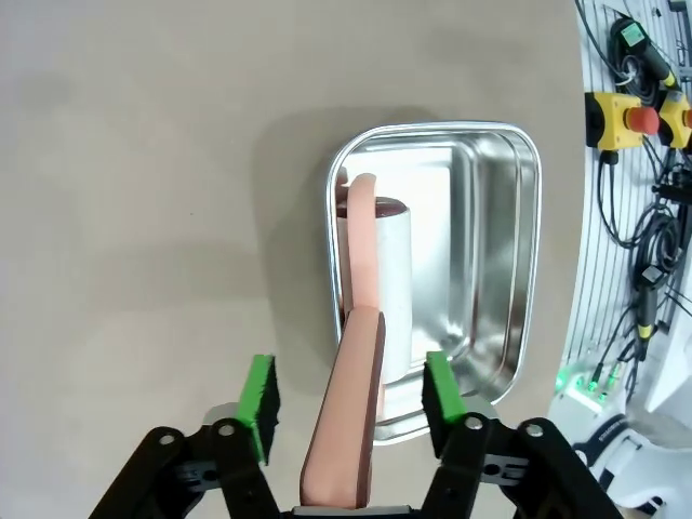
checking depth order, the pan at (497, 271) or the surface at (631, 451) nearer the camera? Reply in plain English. Looking at the pan at (497, 271) and the surface at (631, 451), the camera sits closer to the pan at (497, 271).
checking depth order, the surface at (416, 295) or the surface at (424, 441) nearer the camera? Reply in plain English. Looking at the surface at (416, 295) and the surface at (424, 441), the camera sits closer to the surface at (416, 295).
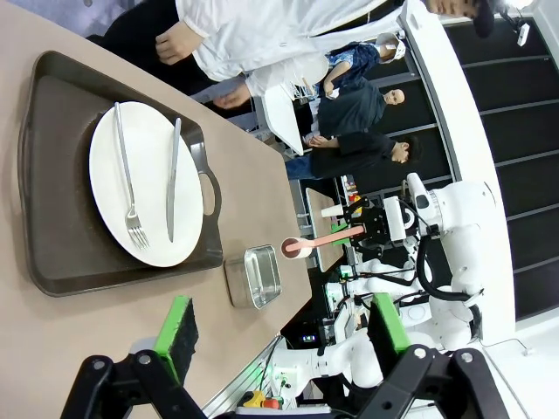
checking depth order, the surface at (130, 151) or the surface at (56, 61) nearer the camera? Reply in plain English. Looking at the surface at (130, 151) and the surface at (56, 61), the camera sits closer to the surface at (56, 61).
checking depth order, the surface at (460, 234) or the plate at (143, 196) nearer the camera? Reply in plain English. Looking at the surface at (460, 234) and the plate at (143, 196), the camera sits closer to the plate at (143, 196).
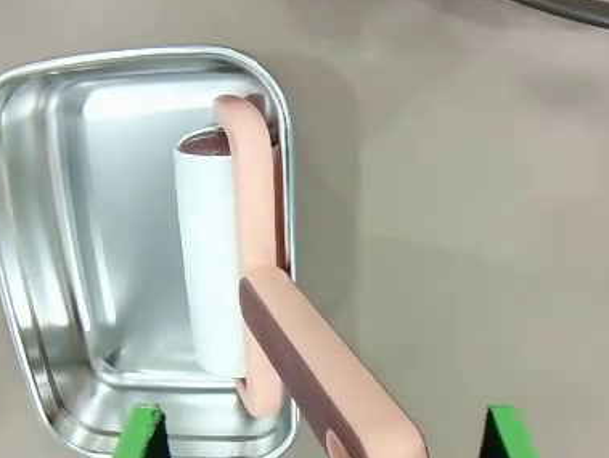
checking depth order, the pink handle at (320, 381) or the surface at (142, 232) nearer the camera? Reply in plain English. Looking at the pink handle at (320, 381) and the surface at (142, 232), the camera sits closer to the pink handle at (320, 381).
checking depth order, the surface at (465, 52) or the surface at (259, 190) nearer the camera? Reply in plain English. Looking at the surface at (465, 52) and the surface at (259, 190), the camera sits closer to the surface at (259, 190).
